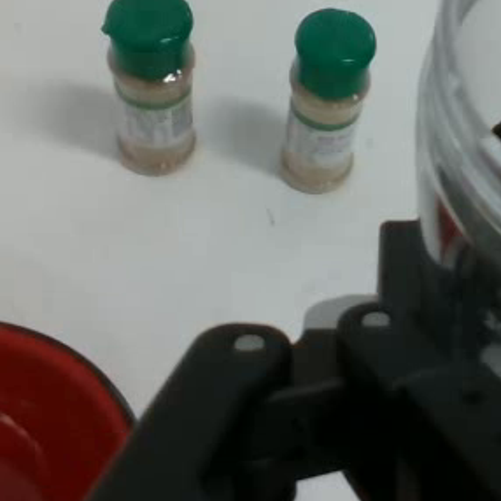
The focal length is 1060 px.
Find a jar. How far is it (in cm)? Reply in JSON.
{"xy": [151, 56], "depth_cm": 44.9}
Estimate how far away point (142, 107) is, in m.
0.478
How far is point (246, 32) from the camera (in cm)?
58.2
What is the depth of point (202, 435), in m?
0.119
